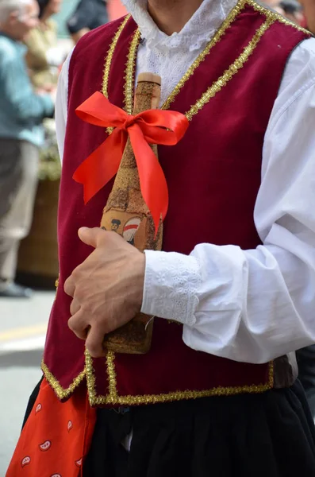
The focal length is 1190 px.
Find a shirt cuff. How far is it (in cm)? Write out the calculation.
Pixel: (171, 286)
Edges: (165, 252), (178, 321)
Apparent size = √((178 − 165)² + (321 − 252)²) = 70 px
Actual size ≈ 8.1 cm
Depth = focal length × actual size / apparent size = 1190 × 8.1 / 70 = 137.7 cm
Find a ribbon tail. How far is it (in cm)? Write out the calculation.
Pixel: (150, 176)
Edges: (136, 125), (155, 236)
Apparent size = √((155 − 136)² + (236 − 125)²) = 113 px
Actual size ≈ 13.2 cm
Depth = focal length × actual size / apparent size = 1190 × 13.2 / 113 = 139.0 cm
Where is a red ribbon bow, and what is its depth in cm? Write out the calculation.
Pixel: (141, 148)
Edges: (97, 92), (165, 215)
Apparent size = √((165 − 97)² + (215 − 92)²) = 141 px
Actual size ≈ 16.7 cm
Depth = focal length × actual size / apparent size = 1190 × 16.7 / 141 = 140.9 cm
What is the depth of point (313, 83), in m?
1.404
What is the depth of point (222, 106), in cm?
145.3
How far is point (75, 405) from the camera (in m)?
1.540
